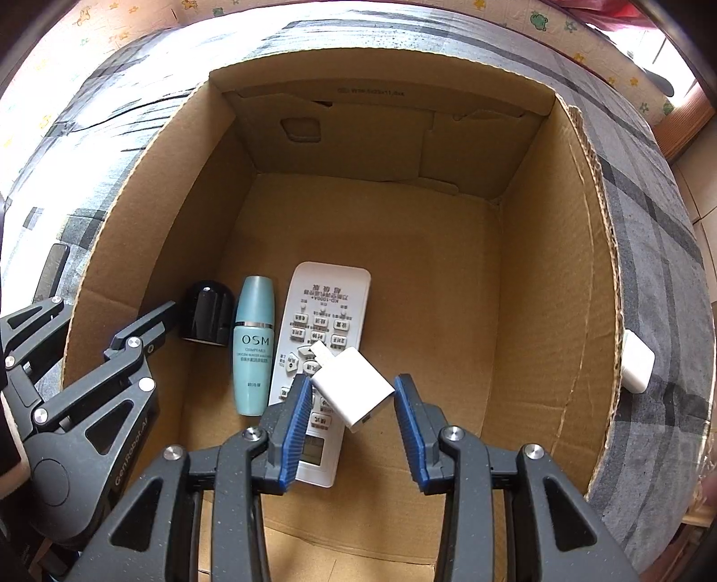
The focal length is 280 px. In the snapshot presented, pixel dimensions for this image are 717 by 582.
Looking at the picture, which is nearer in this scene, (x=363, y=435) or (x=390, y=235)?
(x=363, y=435)

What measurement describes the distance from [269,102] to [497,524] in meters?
0.28

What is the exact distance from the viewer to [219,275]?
19.0 cm

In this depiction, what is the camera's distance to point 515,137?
12.4 cm

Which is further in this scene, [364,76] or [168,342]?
[168,342]

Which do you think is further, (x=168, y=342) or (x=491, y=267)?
(x=491, y=267)

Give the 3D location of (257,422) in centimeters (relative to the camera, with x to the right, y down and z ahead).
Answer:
(-6.3, 7.4, 16.2)

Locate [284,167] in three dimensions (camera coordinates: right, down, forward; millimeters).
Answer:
(-58, -120, 205)

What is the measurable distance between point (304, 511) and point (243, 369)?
10.5cm

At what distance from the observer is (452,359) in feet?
0.54

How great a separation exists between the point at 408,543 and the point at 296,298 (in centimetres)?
18.4

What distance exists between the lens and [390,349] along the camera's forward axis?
0.17m

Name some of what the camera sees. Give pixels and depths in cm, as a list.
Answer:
- teal bottle [252, 349]: 15.4 cm
- white remote [329, 295]: 15.6 cm
- white charger plug [353, 387]: 11.5 cm
- box floor [448, 291]: 17.6 cm
- open cardboard box [556, 268]: 10.2 cm
- black cap [208, 315]: 15.8 cm

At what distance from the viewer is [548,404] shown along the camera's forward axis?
90 mm

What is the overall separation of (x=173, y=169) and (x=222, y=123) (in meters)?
0.05

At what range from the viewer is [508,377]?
13.8cm

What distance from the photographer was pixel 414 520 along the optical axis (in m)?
0.14

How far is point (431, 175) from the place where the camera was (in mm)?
184
